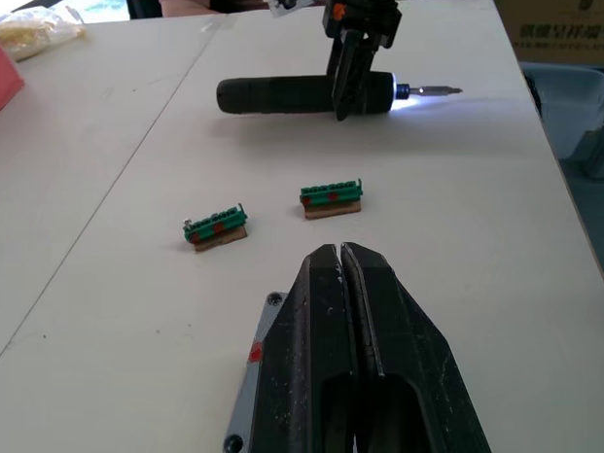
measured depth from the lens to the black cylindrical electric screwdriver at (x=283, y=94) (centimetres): 35
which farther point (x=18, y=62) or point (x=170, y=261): point (x=18, y=62)
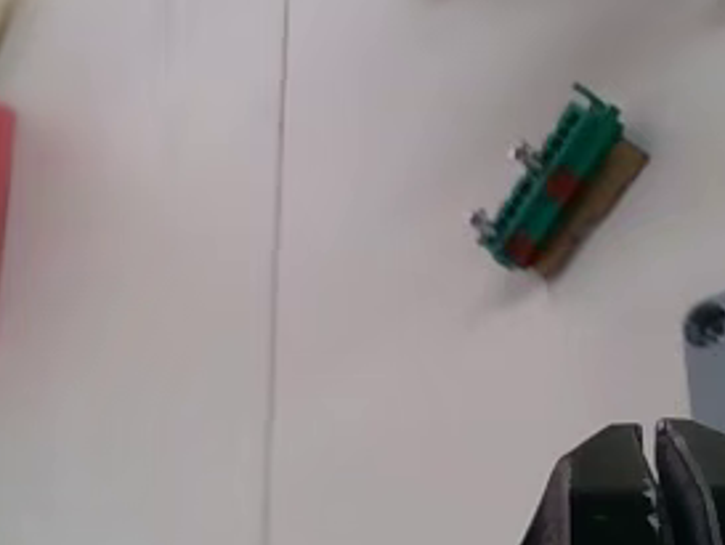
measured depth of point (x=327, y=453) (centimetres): 30
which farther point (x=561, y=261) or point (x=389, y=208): point (x=389, y=208)
